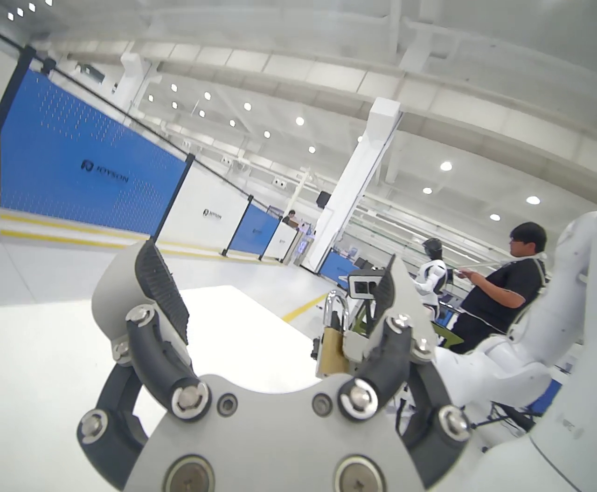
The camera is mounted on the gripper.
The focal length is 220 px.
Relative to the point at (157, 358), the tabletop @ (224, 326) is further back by 1.7 ft.
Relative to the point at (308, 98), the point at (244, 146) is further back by 6.1 ft.
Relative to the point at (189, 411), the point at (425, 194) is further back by 22.9 ft.
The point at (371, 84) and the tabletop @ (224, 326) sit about 21.4 ft from each other.
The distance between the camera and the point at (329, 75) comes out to 17.9 ft.
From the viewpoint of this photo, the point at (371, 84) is 16.8 ft away.
